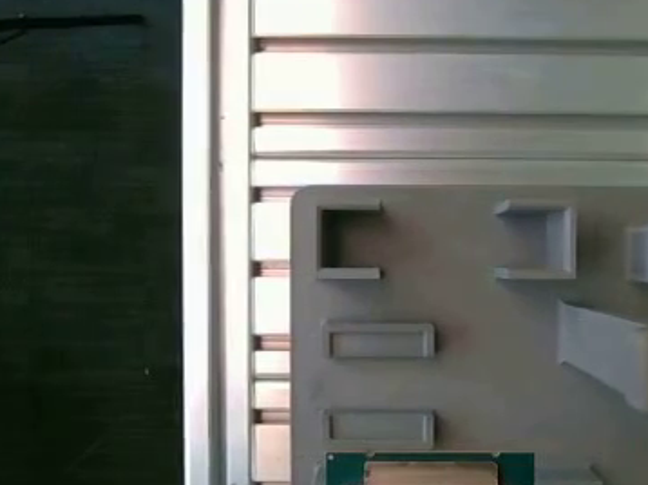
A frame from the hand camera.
What distance is there between the spot at pixel 596,299 and the spot at pixel 2,395? Use a full sentence. The 3D distance between the spot at pixel 596,299 and the spot at pixel 2,395 comes to 115.0 cm.
Less than 60 cm between the lens and the spot at pixel 598,460? Write 1 for yes and 0 for no. 1
Looking at this photo, what's the depth of the spot at pixel 366,189? Use a full sentence. The spot at pixel 366,189 has a depth from the camera of 38.1 cm.
When you look at this photo, can you tell me which of the two, the spot at pixel 596,299 or the spot at pixel 57,328, is positioned farther away from the camera that took it? Use a full sentence. Of the spot at pixel 596,299 and the spot at pixel 57,328, the one with the larger depth is the spot at pixel 57,328.
